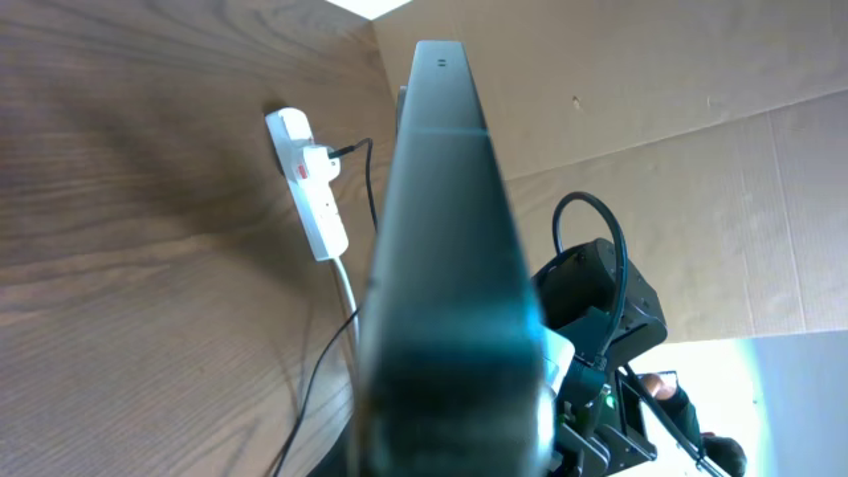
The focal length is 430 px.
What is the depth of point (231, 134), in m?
0.49
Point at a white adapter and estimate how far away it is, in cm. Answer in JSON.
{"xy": [310, 170], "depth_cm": 53.6}
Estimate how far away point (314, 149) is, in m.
0.54
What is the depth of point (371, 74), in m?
0.87
